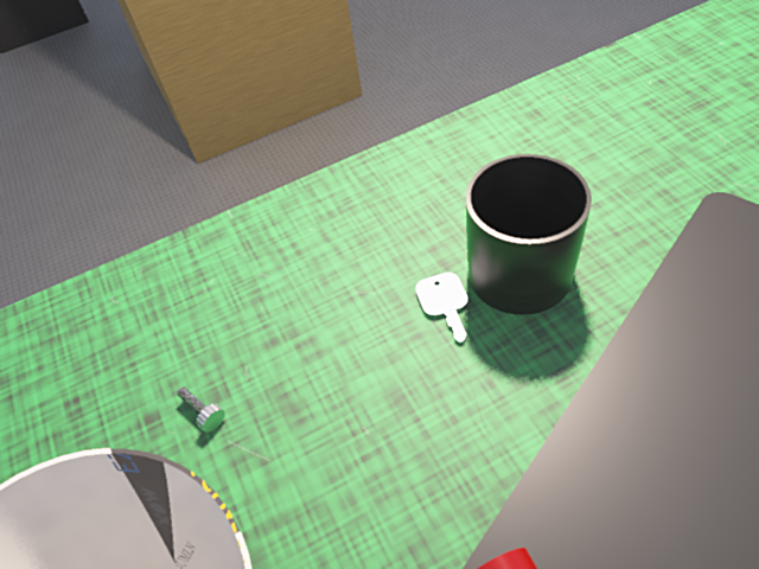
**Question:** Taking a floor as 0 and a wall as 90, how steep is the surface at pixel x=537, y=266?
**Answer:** 89°

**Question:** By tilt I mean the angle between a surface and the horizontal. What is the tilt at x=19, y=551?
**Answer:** 62°

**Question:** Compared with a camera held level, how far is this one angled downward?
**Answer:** 53°

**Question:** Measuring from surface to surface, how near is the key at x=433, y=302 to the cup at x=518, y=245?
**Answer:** 0.2 inches

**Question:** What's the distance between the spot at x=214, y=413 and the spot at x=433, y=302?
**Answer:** 5.2 inches

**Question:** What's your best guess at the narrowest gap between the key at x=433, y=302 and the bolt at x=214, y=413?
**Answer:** 4.8 inches

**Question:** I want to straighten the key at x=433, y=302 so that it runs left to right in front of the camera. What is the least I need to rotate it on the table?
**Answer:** 74°

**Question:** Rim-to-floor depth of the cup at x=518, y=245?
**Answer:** 2.4 inches

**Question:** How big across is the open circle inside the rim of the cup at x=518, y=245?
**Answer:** 2.3 inches

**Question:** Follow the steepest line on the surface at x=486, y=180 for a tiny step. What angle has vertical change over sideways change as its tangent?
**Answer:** 90°

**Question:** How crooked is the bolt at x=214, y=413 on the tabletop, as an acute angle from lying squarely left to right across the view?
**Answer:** 41°

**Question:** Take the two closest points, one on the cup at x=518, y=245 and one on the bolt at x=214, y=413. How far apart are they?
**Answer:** 6.0 inches

